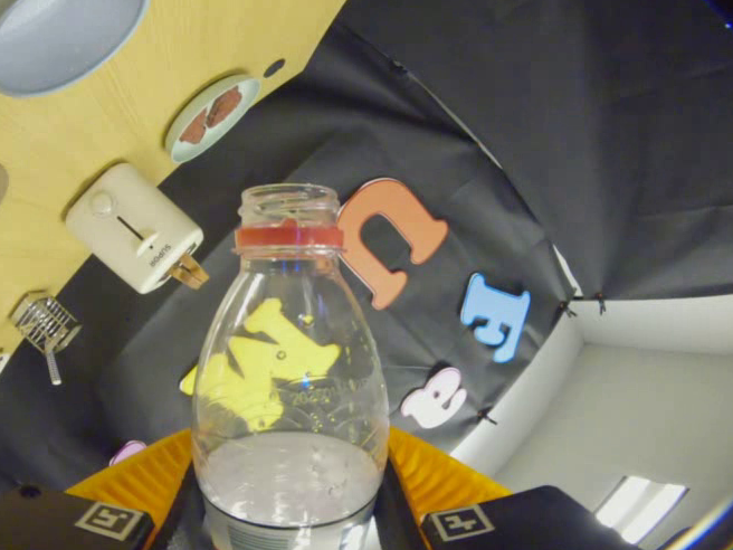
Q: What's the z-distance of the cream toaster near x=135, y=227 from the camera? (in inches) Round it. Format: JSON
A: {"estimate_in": 15}
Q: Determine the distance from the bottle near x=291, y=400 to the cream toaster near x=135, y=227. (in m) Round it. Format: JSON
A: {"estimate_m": 0.41}
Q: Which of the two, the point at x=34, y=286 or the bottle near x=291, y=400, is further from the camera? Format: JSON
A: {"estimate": "point at x=34, y=286"}
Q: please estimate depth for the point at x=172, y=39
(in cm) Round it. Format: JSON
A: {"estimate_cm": 24}
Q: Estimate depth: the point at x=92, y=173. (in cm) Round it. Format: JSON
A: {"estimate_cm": 34}
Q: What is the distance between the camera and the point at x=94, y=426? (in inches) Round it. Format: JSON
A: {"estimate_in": 26}
